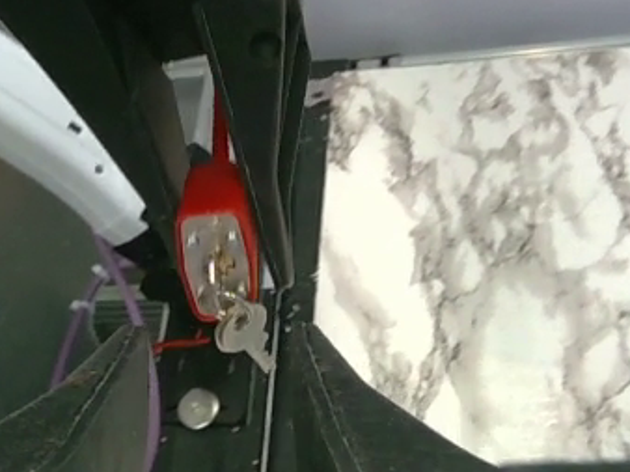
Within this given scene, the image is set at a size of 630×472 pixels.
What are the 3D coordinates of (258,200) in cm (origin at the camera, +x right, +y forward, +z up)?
(-1.6, 20.0, 1.0)

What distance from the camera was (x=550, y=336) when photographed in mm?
509

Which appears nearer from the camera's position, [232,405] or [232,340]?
[232,340]

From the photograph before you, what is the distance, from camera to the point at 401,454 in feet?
0.264

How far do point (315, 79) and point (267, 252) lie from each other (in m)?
0.517

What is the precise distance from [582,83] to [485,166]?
11.6 centimetres

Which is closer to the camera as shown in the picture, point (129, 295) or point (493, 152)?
point (129, 295)

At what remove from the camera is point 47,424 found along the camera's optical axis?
3.54 inches

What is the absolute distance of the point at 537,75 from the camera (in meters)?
0.641

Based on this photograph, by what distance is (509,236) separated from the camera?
0.558 m

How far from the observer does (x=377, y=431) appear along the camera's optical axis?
0.089 m

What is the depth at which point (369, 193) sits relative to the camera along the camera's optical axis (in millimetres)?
601

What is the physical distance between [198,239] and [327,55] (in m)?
0.580

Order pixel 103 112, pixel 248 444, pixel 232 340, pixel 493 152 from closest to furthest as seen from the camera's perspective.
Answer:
1. pixel 103 112
2. pixel 232 340
3. pixel 248 444
4. pixel 493 152

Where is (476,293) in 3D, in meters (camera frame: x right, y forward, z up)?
(0.114, 0.536, -0.041)

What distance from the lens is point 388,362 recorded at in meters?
0.517

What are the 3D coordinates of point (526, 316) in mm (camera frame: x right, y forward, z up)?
(146, 521, -56)

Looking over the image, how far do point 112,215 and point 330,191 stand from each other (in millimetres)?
225

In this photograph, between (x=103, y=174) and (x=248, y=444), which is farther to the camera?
(x=248, y=444)

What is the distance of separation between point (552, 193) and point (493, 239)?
0.061 m

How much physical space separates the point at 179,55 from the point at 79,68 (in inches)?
2.26

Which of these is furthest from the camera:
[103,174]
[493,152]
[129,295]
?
[493,152]

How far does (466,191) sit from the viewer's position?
586mm
